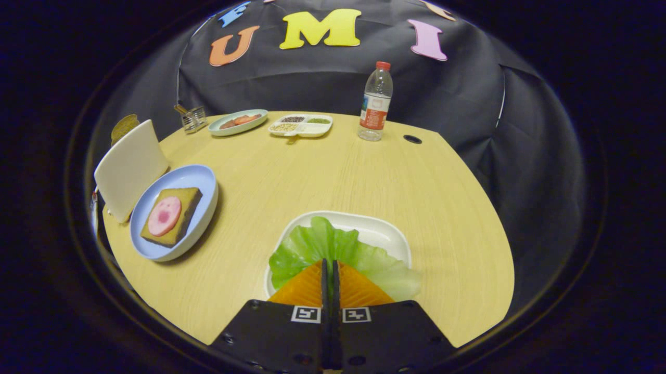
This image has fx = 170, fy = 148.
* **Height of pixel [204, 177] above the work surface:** 0.019 m
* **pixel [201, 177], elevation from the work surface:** 0.018 m
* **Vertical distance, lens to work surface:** 0.181 m
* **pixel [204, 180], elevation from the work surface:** 0.016 m
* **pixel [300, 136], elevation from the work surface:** 0.000 m
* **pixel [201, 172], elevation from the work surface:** 0.025 m
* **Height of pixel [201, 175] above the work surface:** 0.021 m
